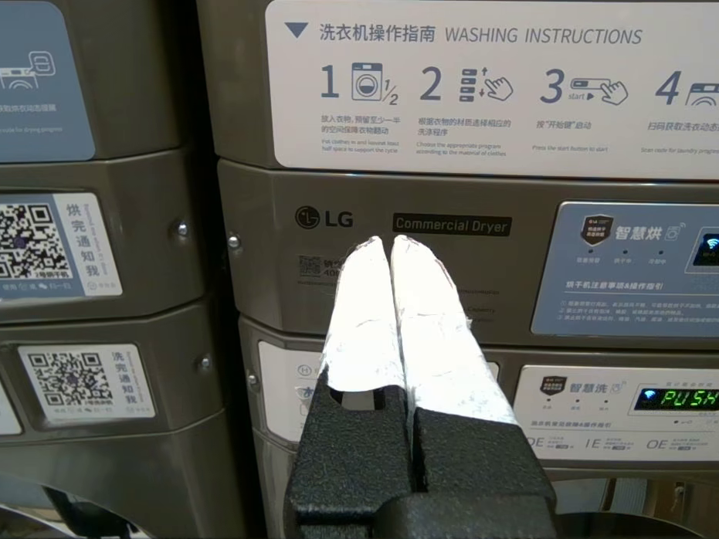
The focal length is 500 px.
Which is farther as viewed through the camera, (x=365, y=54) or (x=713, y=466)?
(x=713, y=466)

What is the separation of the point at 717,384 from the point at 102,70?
501mm

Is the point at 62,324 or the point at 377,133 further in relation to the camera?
the point at 62,324

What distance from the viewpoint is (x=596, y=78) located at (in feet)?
0.933

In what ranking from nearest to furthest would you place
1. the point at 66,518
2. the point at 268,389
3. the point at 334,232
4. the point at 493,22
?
the point at 493,22
the point at 334,232
the point at 268,389
the point at 66,518

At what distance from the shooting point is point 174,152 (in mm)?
362

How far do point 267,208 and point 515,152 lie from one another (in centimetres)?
16.3

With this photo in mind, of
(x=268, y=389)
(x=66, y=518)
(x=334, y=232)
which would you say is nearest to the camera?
(x=334, y=232)

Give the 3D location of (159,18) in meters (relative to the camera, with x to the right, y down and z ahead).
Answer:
(-0.131, -0.163, 0.322)

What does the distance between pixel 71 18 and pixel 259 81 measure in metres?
0.120

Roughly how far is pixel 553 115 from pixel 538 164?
1.16 inches

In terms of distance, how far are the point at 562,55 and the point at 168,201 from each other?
28.0 centimetres

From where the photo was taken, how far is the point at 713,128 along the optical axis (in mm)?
296

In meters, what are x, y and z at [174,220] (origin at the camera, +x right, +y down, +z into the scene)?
(-0.143, -0.038, 0.381)

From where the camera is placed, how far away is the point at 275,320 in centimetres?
38.5

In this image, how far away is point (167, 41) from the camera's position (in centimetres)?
33.2

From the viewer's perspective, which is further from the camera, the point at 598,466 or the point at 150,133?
the point at 598,466

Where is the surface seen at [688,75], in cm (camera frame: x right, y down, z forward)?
(18.2, -10.8, 28.2)

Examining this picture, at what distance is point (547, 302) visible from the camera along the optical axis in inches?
14.17

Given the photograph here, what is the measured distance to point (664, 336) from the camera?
1.222ft

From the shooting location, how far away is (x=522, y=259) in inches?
13.52

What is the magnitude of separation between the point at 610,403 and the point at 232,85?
37.1 cm

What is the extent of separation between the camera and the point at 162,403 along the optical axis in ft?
1.487
